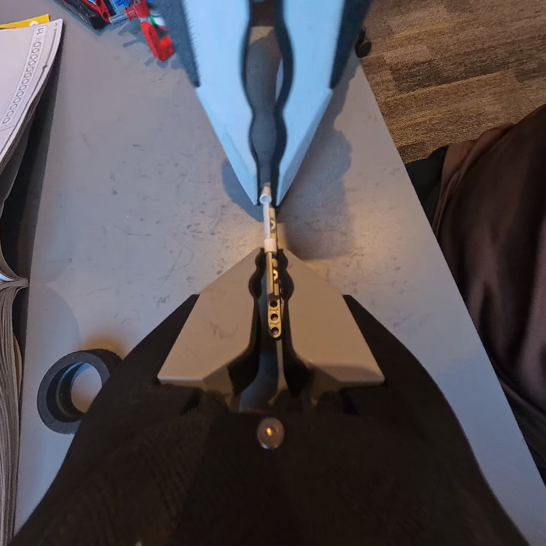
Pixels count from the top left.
(1) Determine whether pixel (183, 387) is positioned at a distance of less than 0.08 meters from the camera. Write 1 for yes and 0 for no.
Solution: 1
(2) Determine whether pixel (300, 61) is positioned at a distance of less than 0.2 meters from the camera. Write 1 for yes and 0 for no.
Solution: 1
(3) Determine whether pixel (338, 226) is positioned at a distance of less than 0.2 meters from the camera. Write 1 for yes and 0 for no.
Solution: 1
(4) Determine whether pixel (501, 16) is positioned at a distance of less than 0.56 meters from the camera. Write 1 for yes and 0 for no.
Solution: 0
(5) Determine whether pixel (496, 511) is positioned at a distance of less than 0.1 meters from the camera. Write 1 for yes and 0 for no.
Solution: 1
(6) Determine whether pixel (332, 418) is positioned at a distance of less than 0.07 meters from the camera. Write 1 for yes and 0 for no.
Solution: 1
(7) Compute the depth of pixel (123, 186) in camera coordinates. Measure in metres. Leave out the unit.
Solution: 0.173
